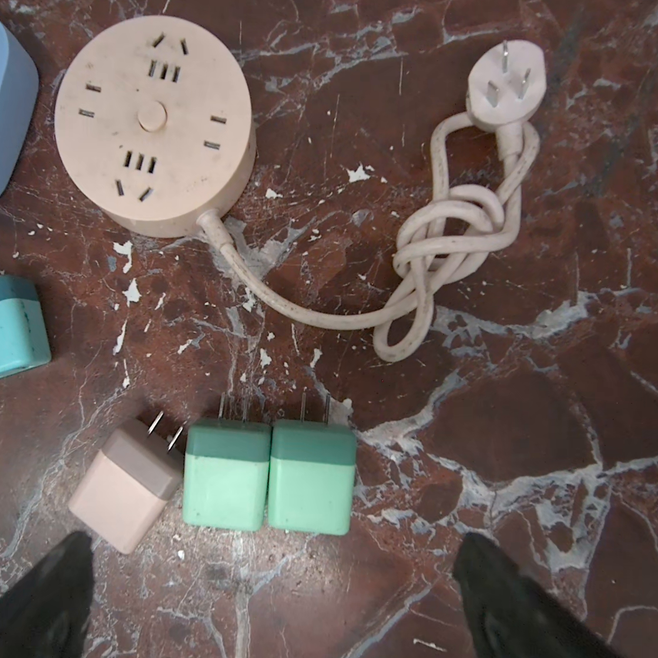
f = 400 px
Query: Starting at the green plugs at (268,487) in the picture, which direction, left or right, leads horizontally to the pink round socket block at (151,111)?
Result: Left.
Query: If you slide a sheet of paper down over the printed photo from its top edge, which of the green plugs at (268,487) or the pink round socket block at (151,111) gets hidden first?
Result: The pink round socket block.
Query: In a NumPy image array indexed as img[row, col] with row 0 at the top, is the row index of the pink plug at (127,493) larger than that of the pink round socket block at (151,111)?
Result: Yes.
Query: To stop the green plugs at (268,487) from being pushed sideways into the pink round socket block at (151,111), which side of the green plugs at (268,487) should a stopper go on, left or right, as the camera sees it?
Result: Left.
